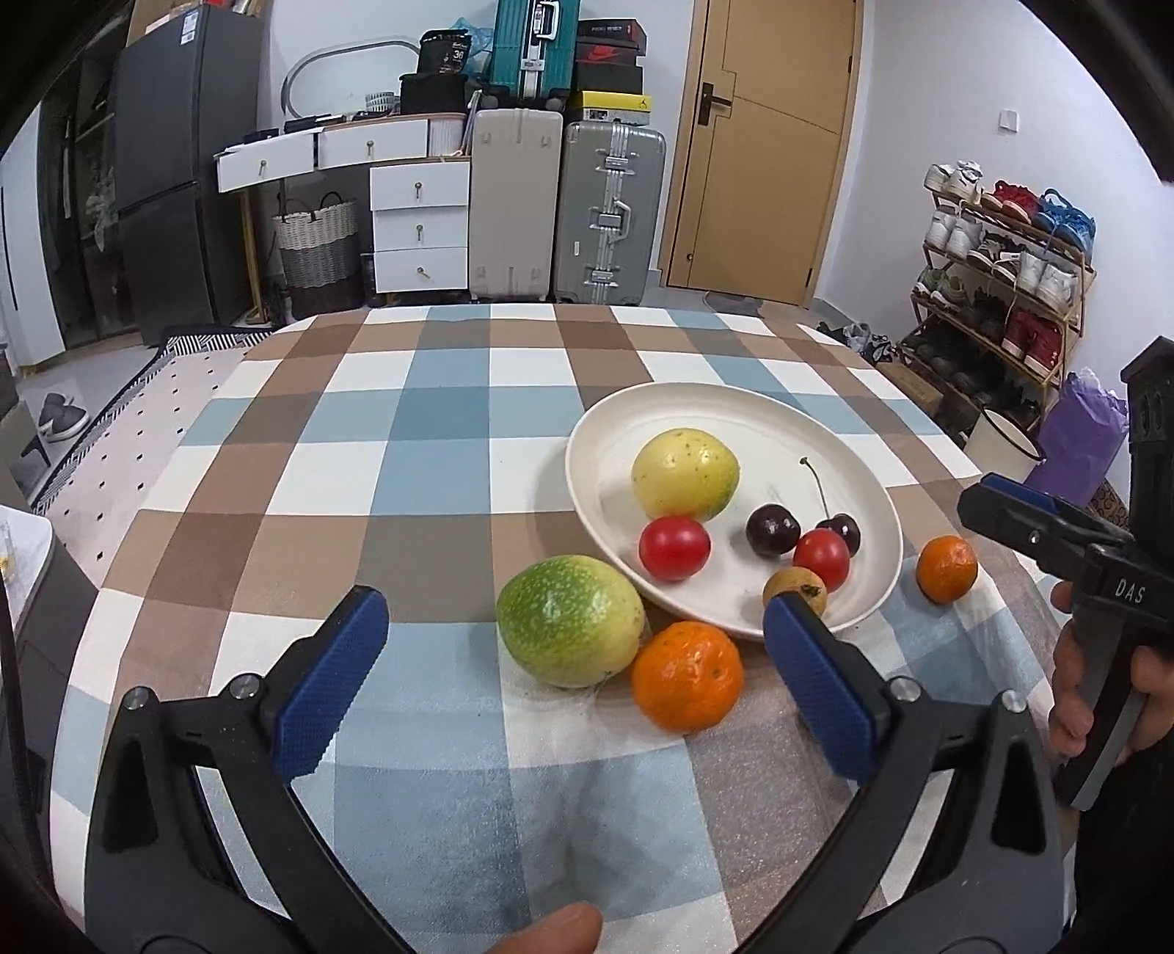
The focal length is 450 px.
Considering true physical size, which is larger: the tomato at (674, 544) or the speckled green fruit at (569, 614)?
The speckled green fruit

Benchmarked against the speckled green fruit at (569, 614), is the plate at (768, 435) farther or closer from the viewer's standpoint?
Farther

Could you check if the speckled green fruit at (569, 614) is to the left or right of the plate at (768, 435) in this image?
Left

